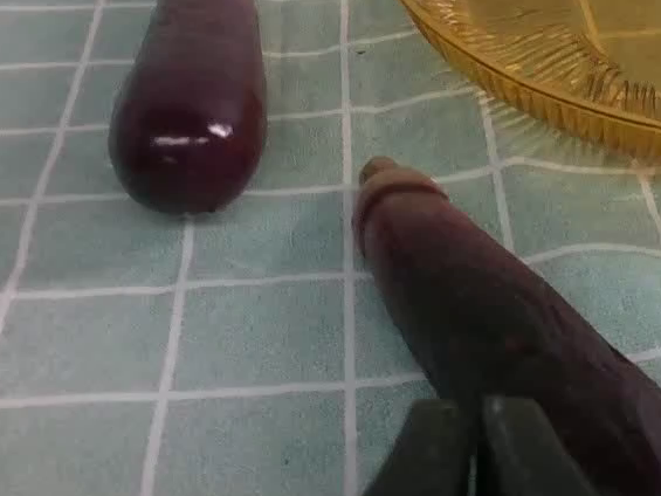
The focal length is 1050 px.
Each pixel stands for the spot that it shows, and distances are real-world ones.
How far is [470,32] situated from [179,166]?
0.457ft

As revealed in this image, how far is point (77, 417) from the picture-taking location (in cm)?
27.6

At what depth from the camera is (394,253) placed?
0.270 meters

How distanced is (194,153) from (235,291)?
40 mm

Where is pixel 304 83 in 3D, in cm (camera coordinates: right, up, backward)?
(-0.9, 5.8, -37.5)

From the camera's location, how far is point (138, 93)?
0.304 m

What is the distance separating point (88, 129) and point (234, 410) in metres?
0.136

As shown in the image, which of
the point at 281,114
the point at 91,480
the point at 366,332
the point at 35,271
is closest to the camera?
the point at 91,480

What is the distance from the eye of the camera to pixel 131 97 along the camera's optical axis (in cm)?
30.5

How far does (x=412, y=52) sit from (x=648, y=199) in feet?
0.364

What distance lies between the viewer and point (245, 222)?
0.324 meters

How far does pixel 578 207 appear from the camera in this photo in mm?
313

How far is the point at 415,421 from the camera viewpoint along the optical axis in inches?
4.27

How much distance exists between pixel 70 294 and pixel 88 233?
0.083 ft

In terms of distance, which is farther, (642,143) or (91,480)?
(642,143)

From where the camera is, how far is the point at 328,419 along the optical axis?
26.7 centimetres

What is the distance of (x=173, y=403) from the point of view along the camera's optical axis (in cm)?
27.6

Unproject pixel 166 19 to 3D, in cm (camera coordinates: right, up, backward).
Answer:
(-5.2, 7.3, -34.4)

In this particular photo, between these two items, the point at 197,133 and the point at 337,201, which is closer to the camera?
the point at 197,133

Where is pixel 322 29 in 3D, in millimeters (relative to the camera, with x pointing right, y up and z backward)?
(-3, 82, -399)

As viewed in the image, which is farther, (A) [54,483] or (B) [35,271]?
(B) [35,271]

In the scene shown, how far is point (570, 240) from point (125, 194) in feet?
0.453

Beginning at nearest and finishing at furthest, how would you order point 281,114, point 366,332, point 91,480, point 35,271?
point 91,480
point 366,332
point 35,271
point 281,114
